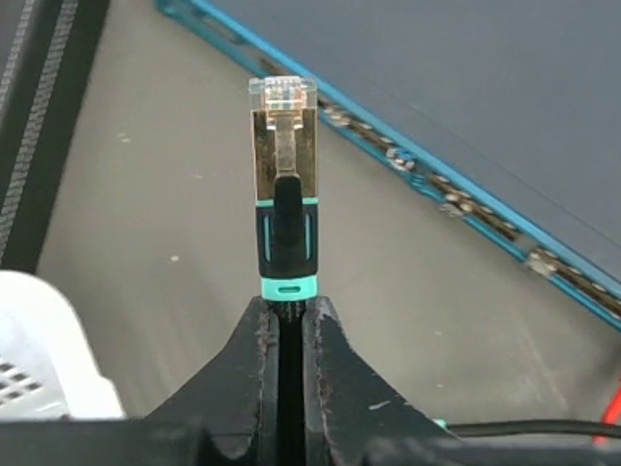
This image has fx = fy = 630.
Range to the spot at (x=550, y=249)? approximately 0.315 m
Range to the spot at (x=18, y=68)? approximately 0.315 m
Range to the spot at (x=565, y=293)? approximately 0.350 m
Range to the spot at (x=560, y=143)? approximately 0.331 m
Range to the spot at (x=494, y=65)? approximately 0.347 m
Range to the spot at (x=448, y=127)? approximately 0.334 m
